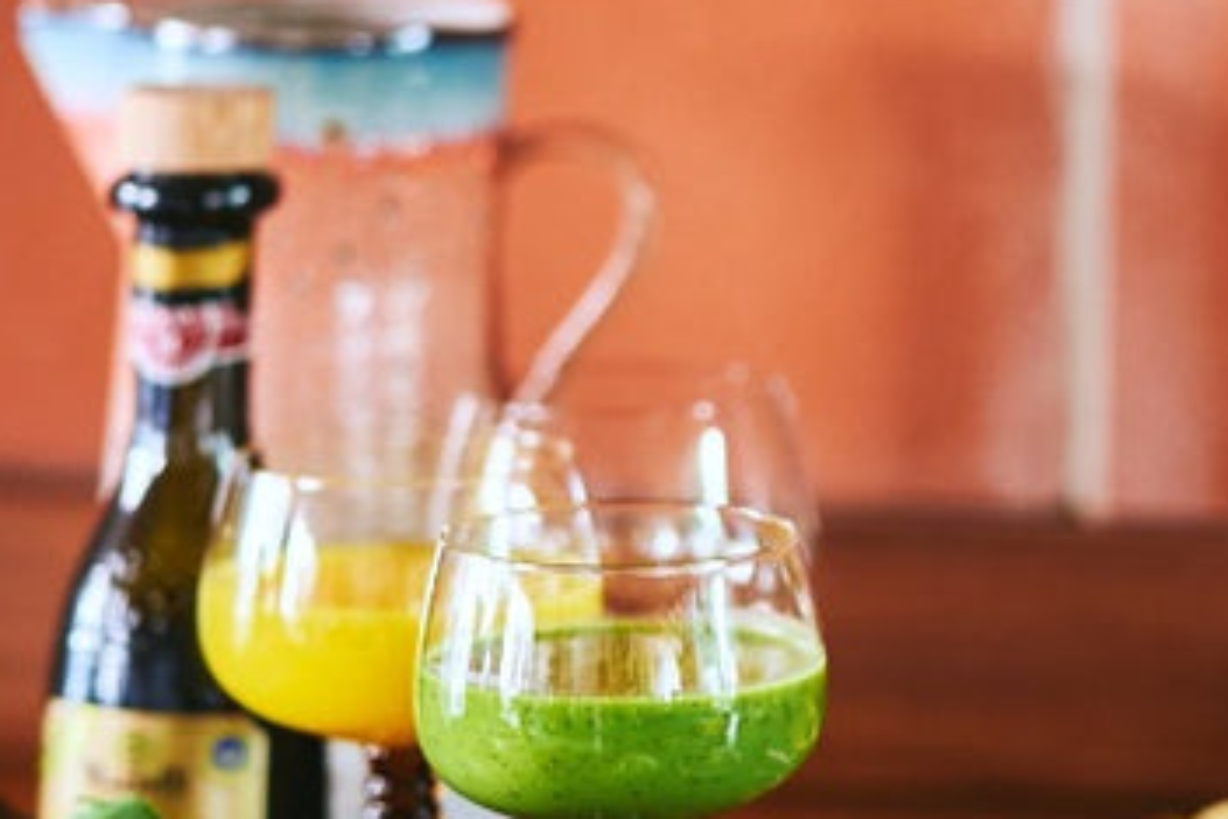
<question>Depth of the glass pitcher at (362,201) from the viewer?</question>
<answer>Approx. 1.64 meters.</answer>
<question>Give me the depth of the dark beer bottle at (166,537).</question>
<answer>Approx. 1.55 meters.</answer>
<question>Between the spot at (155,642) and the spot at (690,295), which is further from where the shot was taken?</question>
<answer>The spot at (690,295).</answer>
